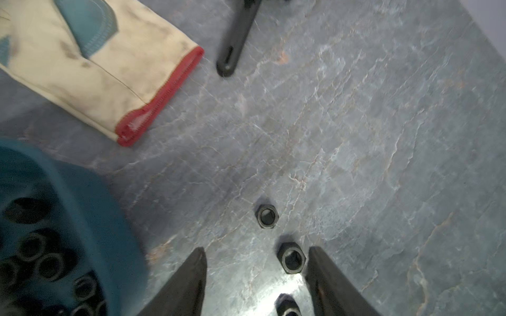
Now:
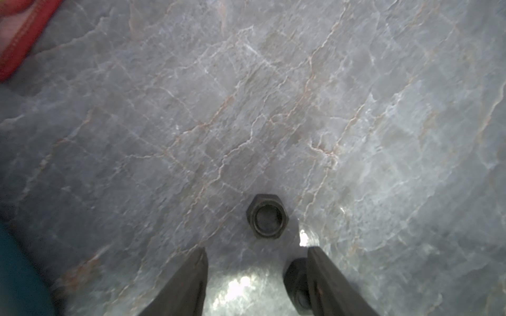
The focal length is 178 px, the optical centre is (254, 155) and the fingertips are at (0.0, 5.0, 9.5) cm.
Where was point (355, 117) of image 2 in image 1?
[314, 161]
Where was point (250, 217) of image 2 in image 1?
[258, 218]
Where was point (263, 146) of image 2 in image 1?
[264, 177]
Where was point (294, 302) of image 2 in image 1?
[283, 267]
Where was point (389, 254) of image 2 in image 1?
[341, 242]
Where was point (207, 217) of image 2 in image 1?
[232, 218]
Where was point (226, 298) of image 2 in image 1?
[243, 270]
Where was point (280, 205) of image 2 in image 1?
[274, 211]
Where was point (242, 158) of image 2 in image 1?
[252, 184]
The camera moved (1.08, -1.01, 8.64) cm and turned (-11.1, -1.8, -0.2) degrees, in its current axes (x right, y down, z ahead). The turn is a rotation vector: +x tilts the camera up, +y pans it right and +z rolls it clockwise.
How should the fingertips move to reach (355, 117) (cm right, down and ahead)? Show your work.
Same point in image 1: (314, 161)
Lens distortion: small
Corrected for the turn = (314, 161) rotated by (11.1, 1.8, 0.2) degrees = (321, 126)
Disparity in x = 321 − 355 = -34 px
Pixels from centre = 321 − 254 = 67 px
Depth = (focal length × move right − pixels from centre × move ahead) / disparity = (178 × 1.08 − 67 × 8.64) / (-34) = (192.24 − 578.88) / (-34) = -386.64 / (-34) = 11.4 cm
Right of the camera ≈ 6.4 cm
Down from the camera ≈ -2.3 cm
Offset = (right, down, depth) − fingertips = (6.4, -2.3, 11.4) − (0.0, 5.0, 9.5) = (6.4, -7.3, 1.9) cm
If I closed now, would that point be between the fingertips? no
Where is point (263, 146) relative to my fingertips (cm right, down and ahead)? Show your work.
Same point in image 1: (264, 177)
Lens distortion: small
Corrected for the turn = (264, 177) rotated by (11.1, 1.8, 0.2) degrees = (270, 142)
Disparity in x = 270 − 263 = 7 px, too small to triangulate
Depth by eye ≈ 10.6 cm
Right of the camera = (x − centre x) × depth / focal length = (263 − 254) × 10.6 / 178 = 0.5 cm
Down from the camera = (y − centre y) × depth / focal length = (146 − 155) × 10.6 / 178 = -0.5 cm
Offset = (right, down, depth) − fingertips = (0.5, -0.5, 10.6) − (0.0, 5.0, 9.5) = (0.5, -5.5, 1.1) cm
If I closed now, would that point be between the fingertips? no
